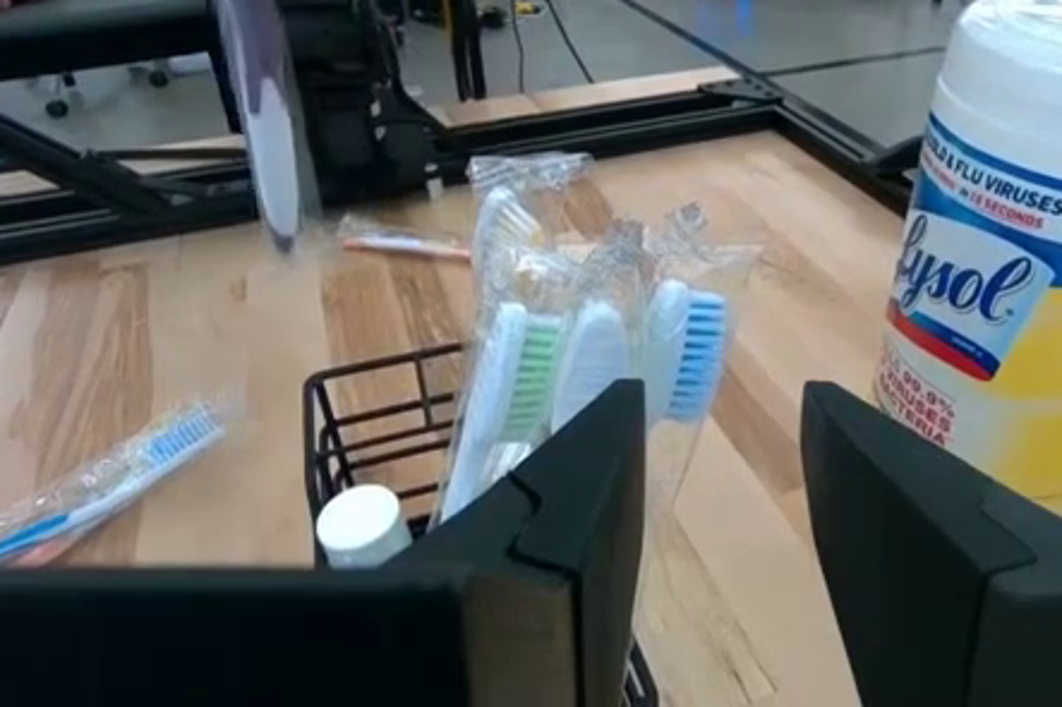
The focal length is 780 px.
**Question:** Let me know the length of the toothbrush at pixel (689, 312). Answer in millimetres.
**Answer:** Around 29 millimetres

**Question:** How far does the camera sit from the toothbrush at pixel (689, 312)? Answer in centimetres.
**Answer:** Around 15.5 centimetres

